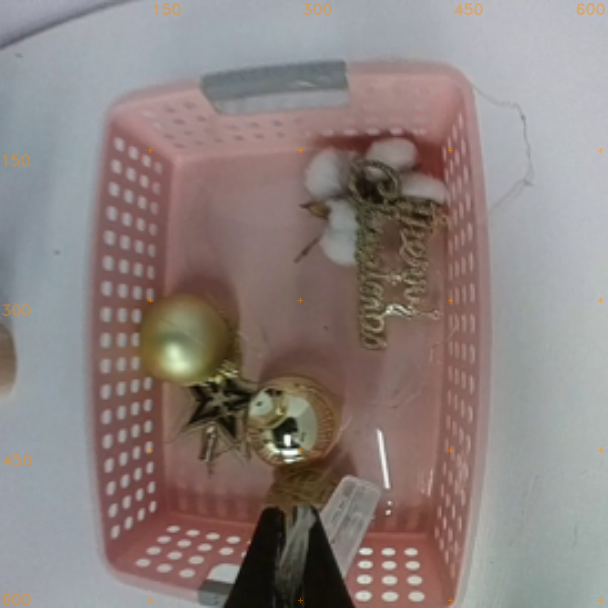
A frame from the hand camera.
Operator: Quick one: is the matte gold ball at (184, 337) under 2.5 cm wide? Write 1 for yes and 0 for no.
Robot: 0
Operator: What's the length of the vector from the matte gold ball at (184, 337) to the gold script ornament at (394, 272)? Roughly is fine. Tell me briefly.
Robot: Roughly 13 cm in a straight line.
